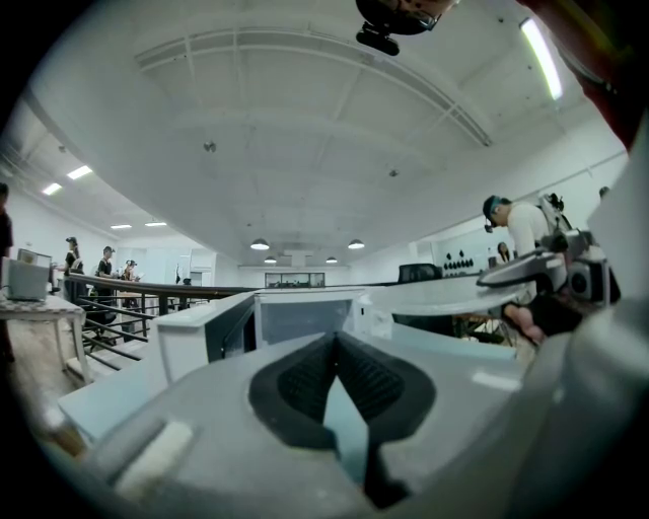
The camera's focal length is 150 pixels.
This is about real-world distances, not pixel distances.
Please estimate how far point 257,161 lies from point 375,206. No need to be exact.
About 2.9 m

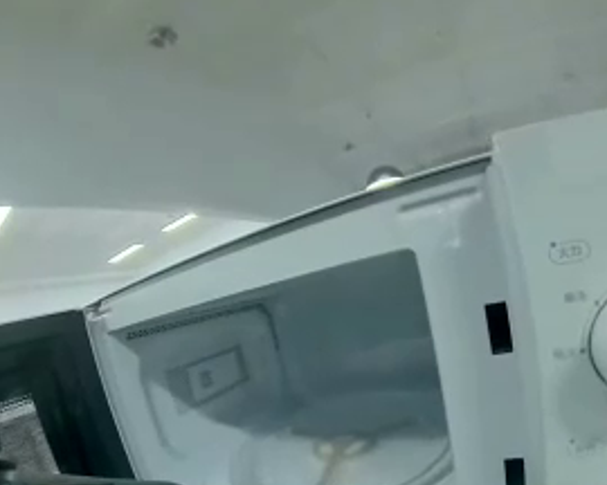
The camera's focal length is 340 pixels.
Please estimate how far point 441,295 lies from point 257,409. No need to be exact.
About 0.4 m

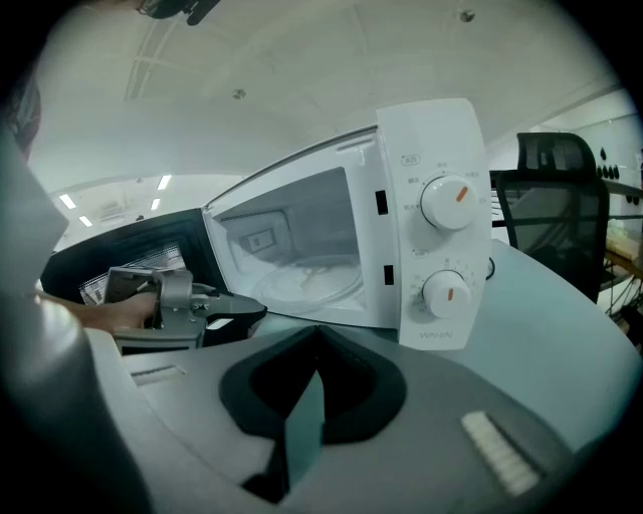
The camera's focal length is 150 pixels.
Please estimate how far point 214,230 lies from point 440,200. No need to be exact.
About 0.4 m

